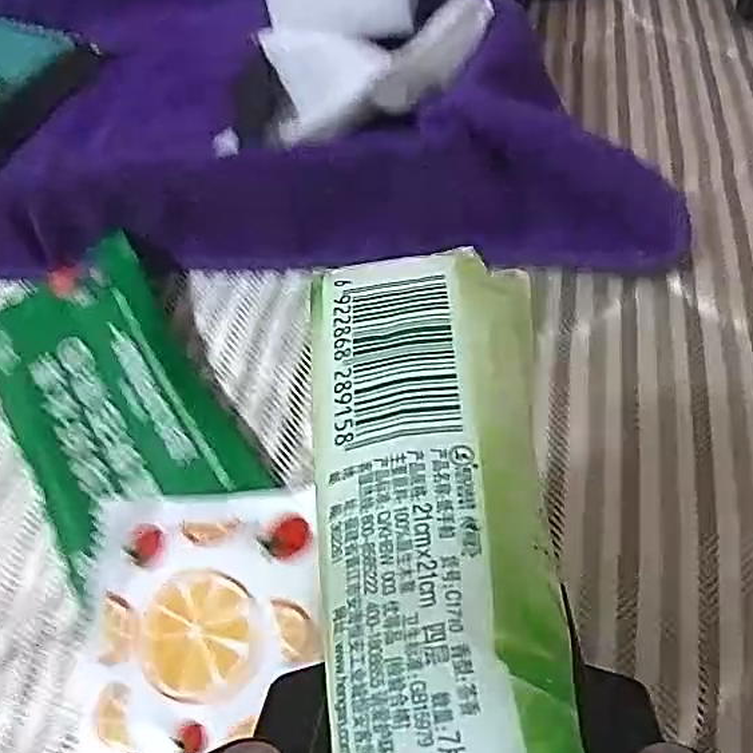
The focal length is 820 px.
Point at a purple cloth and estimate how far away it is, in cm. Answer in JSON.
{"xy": [490, 163], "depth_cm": 20.0}
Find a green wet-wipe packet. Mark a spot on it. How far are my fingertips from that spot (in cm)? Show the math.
Where the fingertips would meet: pixel (464, 620), depth: about 12.9 cm
Green wet-wipe packet: pixel (444, 617), depth: about 7.9 cm
Ahead = object depth - fingertip depth = 7.9 - 12.9 = -5.0 cm
Right of the fingertips: about -0.2 cm
Down from the fingertips: about -1.5 cm
Straight-line distance = sqrt(ahead^2 + right^2 + down^2) = sqrt((-5.0)^2 + (-0.2)^2 + (-1.5)^2) = 5.2 cm
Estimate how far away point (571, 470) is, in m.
0.176
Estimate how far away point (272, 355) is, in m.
0.208
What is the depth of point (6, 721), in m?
0.150
